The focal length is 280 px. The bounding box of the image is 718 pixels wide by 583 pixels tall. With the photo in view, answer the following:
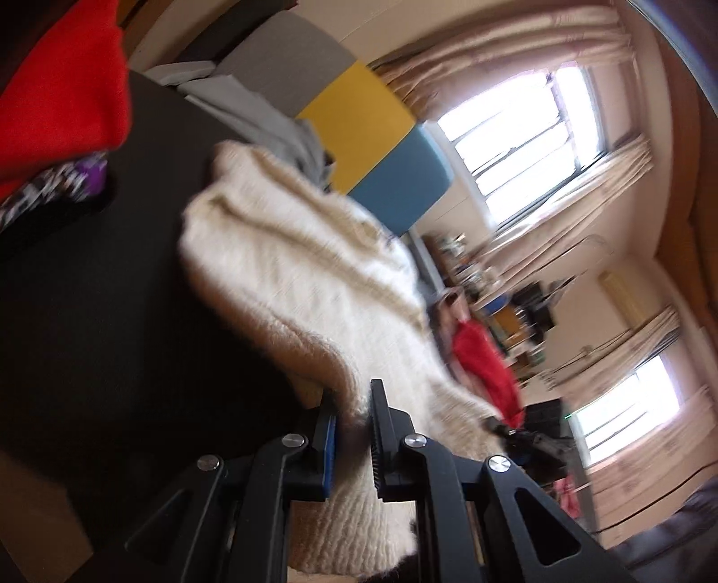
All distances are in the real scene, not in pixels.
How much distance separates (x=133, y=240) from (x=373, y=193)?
1.050m

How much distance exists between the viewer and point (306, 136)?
754 millimetres

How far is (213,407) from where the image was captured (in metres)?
0.153

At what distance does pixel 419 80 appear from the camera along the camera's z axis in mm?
826

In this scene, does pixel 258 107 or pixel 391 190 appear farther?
pixel 391 190

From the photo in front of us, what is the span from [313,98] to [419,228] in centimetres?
105.9

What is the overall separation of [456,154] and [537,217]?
2.529 feet

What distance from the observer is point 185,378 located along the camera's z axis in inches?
5.87

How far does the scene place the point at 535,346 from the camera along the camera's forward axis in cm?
225.3

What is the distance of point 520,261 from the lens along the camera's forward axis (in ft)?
5.359

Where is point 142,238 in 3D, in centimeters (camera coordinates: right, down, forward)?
(-17.2, -5.9, 17.0)

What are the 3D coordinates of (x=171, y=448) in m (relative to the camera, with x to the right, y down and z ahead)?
(-0.104, 0.079, 0.117)

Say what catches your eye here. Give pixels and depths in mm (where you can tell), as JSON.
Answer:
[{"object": "grey garment", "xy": [278, 130], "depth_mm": 646}, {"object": "black padded table", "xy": [90, 314]}, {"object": "cream knit sweater", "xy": [314, 287], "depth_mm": 294}]

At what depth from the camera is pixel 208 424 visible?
14.4 cm

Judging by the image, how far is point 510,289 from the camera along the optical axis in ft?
5.970

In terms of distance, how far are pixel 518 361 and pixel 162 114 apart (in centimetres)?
322.3

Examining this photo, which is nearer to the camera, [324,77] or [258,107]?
[258,107]

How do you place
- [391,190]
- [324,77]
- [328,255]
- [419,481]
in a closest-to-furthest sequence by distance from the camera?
1. [419,481]
2. [328,255]
3. [324,77]
4. [391,190]
